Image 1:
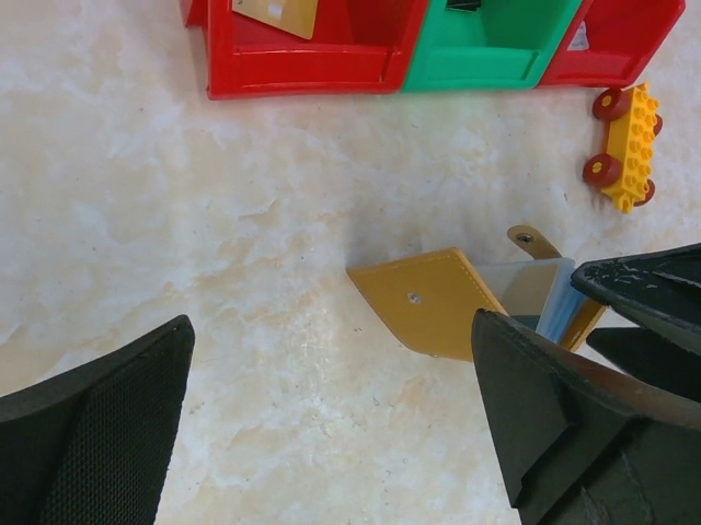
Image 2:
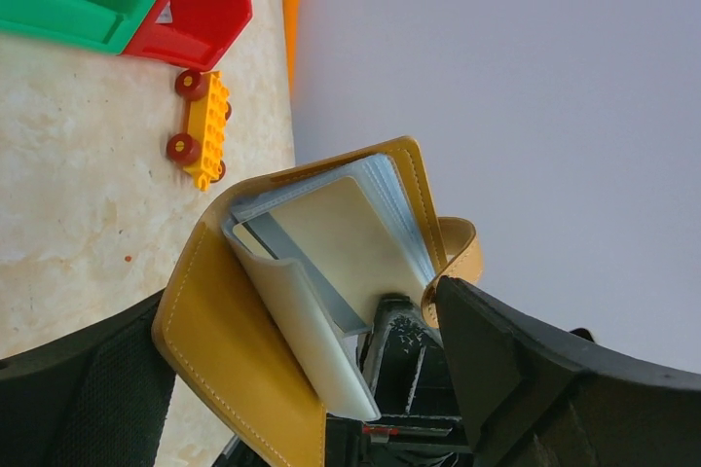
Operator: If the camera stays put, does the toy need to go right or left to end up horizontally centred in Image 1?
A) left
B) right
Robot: A
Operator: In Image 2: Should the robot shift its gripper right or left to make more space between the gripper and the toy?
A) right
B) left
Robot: A
